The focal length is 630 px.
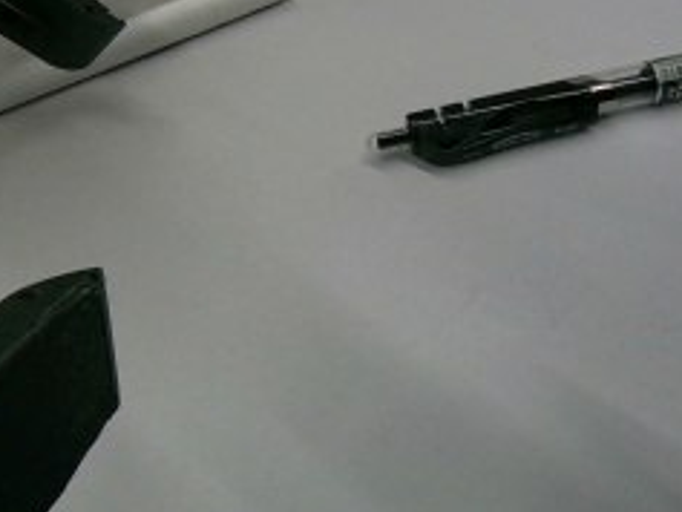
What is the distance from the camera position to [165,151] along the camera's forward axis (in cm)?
18.9

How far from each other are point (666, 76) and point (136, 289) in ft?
0.487

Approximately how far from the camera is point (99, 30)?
180mm

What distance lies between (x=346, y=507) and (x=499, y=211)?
0.259 feet

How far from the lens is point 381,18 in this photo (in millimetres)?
210

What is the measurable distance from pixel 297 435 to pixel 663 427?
7.3 centimetres

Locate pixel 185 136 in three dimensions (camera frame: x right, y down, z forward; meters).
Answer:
(-0.047, -0.037, 0.192)

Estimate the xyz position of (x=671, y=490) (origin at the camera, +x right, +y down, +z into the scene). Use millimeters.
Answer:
(61, 43, 113)

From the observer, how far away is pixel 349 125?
0.183 m

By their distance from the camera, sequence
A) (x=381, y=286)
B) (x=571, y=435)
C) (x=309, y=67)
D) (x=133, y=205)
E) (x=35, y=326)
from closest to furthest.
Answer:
(x=35, y=326) < (x=571, y=435) < (x=381, y=286) < (x=133, y=205) < (x=309, y=67)

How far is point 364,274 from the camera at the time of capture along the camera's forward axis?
152mm

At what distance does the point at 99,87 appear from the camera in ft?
0.697

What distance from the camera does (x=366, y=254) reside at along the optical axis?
0.510 ft

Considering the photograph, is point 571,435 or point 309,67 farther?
point 309,67

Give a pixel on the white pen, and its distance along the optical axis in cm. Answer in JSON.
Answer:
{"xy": [182, 15], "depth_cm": 21.3}

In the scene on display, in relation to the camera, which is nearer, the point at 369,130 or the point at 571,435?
the point at 571,435

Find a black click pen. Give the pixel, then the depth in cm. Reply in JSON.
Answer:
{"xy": [643, 84], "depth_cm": 16.2}

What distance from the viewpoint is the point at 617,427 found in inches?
4.78

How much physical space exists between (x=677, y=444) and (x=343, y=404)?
6.6 centimetres
